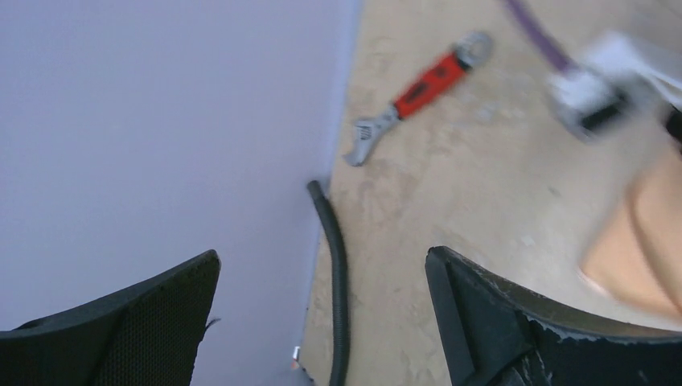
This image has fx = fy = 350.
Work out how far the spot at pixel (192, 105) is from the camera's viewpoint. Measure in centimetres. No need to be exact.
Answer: Around 43 cm.
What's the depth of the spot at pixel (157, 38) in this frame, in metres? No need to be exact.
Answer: It's 0.38 m away.
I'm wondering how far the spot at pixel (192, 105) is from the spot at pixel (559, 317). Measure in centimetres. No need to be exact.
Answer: About 45 cm, straight-line.
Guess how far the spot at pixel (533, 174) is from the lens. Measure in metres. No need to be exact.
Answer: It's roughly 0.33 m from the lens.
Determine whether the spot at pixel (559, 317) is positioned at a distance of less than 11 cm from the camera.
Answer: Yes
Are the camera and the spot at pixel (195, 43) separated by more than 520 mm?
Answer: No
